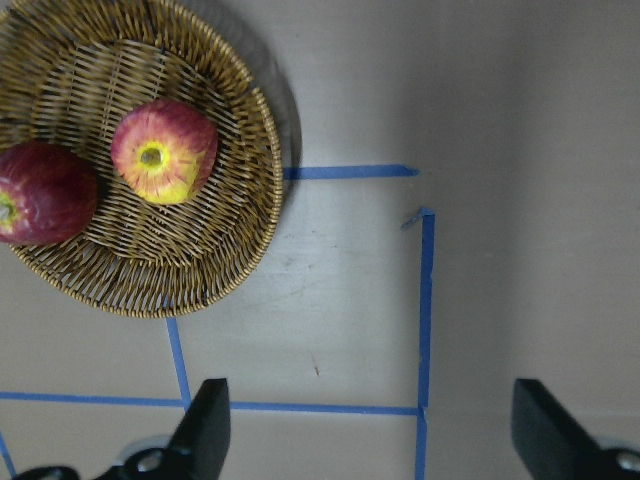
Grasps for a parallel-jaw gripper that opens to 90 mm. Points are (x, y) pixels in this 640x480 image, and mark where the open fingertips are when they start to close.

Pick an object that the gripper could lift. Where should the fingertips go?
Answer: [[140, 90], [200, 207]]

